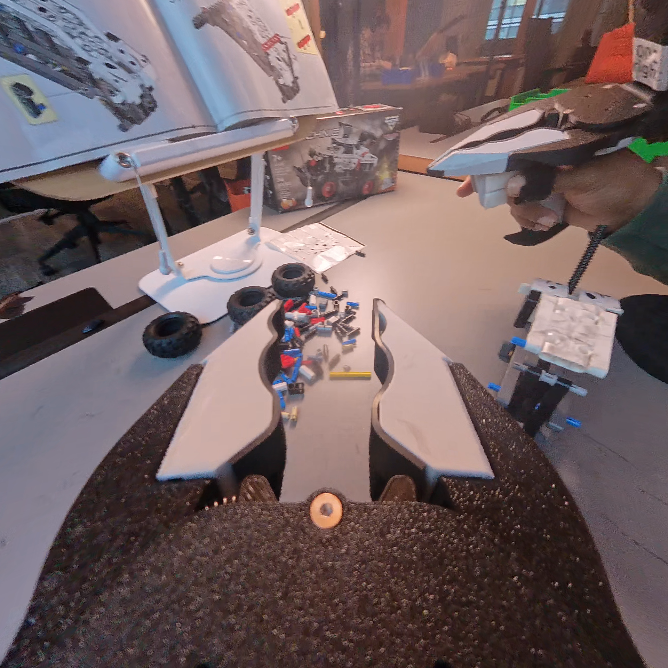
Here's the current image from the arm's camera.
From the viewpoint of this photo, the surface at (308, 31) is 34.0 cm away.
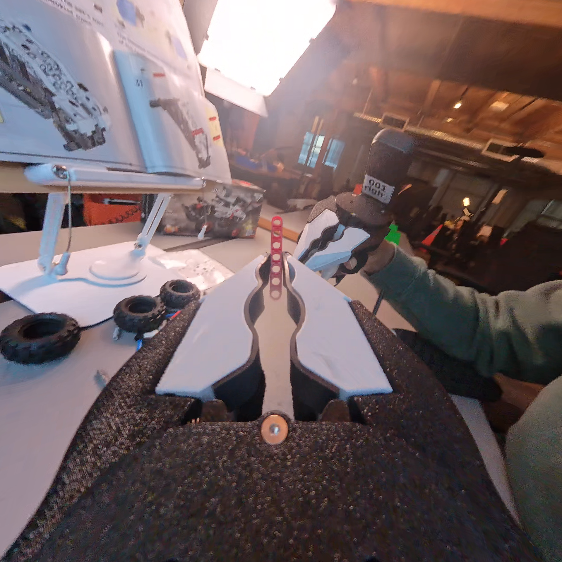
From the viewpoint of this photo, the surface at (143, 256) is 42.7 cm away.
